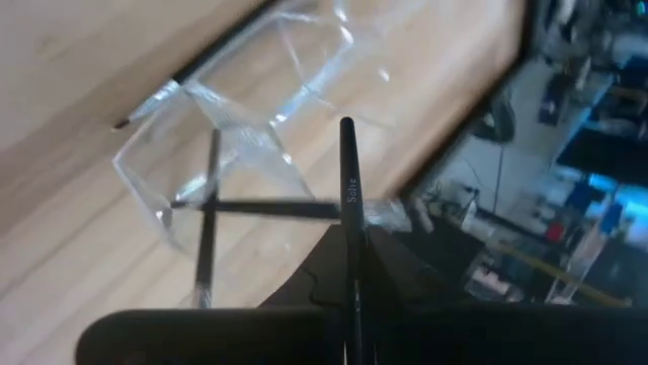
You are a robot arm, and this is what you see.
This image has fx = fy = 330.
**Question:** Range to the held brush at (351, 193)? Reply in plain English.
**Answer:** Relative to the camera, the held brush at (351, 193) sits at a depth of 0.118 m.

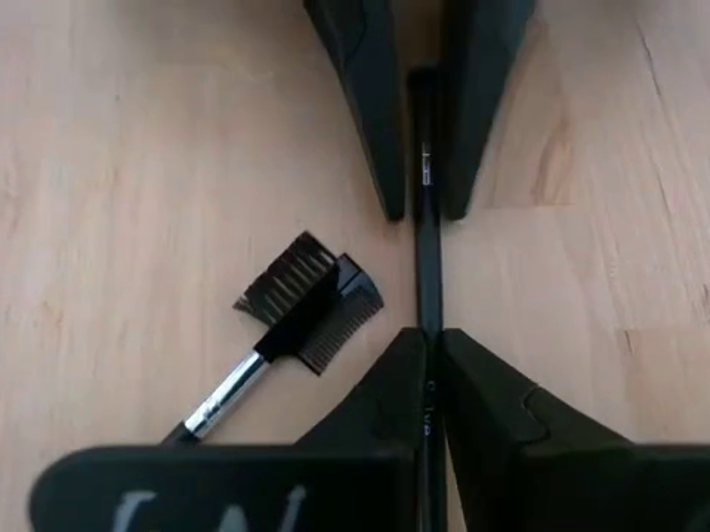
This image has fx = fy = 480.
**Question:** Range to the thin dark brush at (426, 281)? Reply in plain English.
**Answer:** Relative to the camera, the thin dark brush at (426, 281) sits at a depth of 0.101 m.

